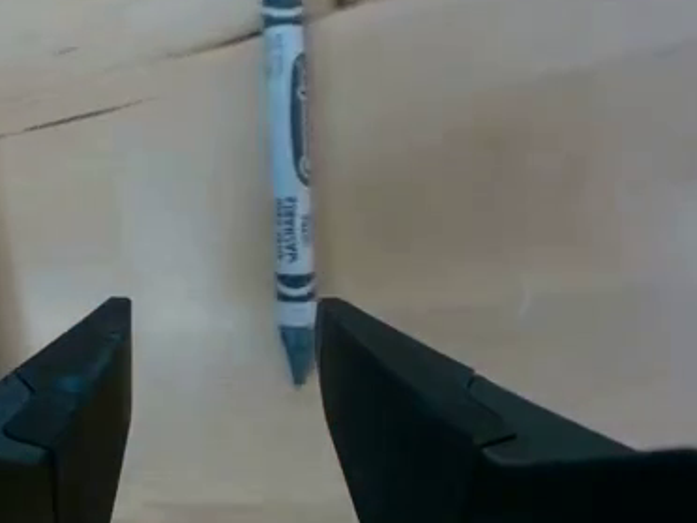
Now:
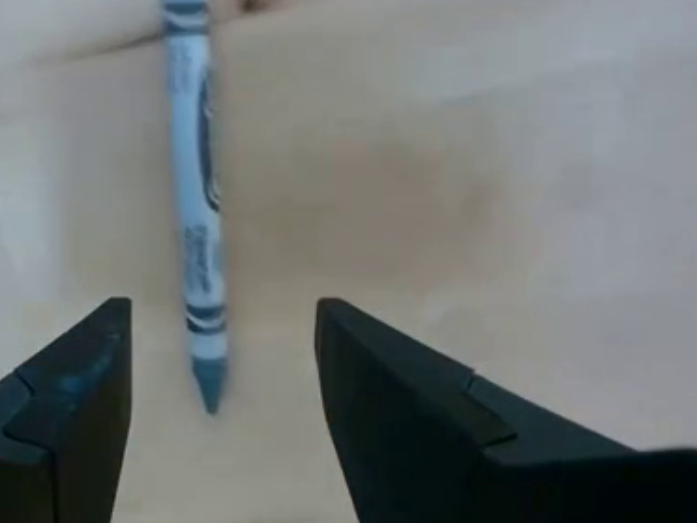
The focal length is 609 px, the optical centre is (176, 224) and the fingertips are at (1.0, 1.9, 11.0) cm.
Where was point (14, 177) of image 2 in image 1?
[130, 156]
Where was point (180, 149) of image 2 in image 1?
[274, 128]
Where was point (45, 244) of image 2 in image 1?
[156, 217]
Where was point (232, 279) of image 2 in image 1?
[323, 249]
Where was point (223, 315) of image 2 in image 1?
[312, 283]
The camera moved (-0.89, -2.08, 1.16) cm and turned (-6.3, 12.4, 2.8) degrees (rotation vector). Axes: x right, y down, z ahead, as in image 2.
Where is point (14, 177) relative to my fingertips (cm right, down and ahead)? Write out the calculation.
Same point in image 1: (130, 156)
Lens distortion: small
With the camera's turn undone = (130, 156) rotated by (6.3, -12.4, -2.8) degrees = (-14, 88)
Disparity in y = 88 - 177 = -89 px
Pixels from centre = 88 - 224 = -136 px
Depth = (focal length * move down - pixels from centre * move ahead) / disparity = (609 * (-2.08) - (-136) * 1.16) / (-89) = (-1266.72 - (-157.76)) / (-89) = -1108.96 / (-89) = 12.5 cm
Right of the camera = (x - centre x) * depth / focal length = (14 - 176) * 12.5 / 609 = -3.3 cm
Down from the camera = (y - centre y) * depth / focal length = (177 - 224) * 12.5 / 609 = -1.0 cm
From the fingertips = (right, down, depth) - fingertips = (-3.3, -1.0, 12.5) - (1.0, 1.9, 11.0) = (-4.3, -2.9, 1.5) cm
Between the fingers? no
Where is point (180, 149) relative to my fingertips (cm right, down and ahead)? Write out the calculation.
Same point in image 1: (274, 128)
Lens distortion: small
With the camera's turn undone = (274, 128) rotated by (6.3, -12.4, -2.8) degrees = (135, 58)
Disparity in y = 58 - 149 = -91 px
Pixels from centre = 58 - 224 = -166 px
Depth = (focal length * move down - pixels from centre * move ahead) / disparity = (609 * (-2.08) - (-166) * 1.16) / (-91) = (-1266.72 - (-192.56)) / (-91) = -1074.16 / (-91) = 11.8 cm
Right of the camera = (x - centre x) * depth / focal length = (180 - 176) * 11.8 / 609 = 0.1 cm
Down from the camera = (y - centre y) * depth / focal length = (149 - 224) * 11.8 / 609 = -1.5 cm
From the fingertips = (right, down, depth) - fingertips = (0.1, -1.5, 11.8) - (1.0, 1.9, 11.0) = (-0.9, -3.4, 0.8) cm
Between the fingers? no
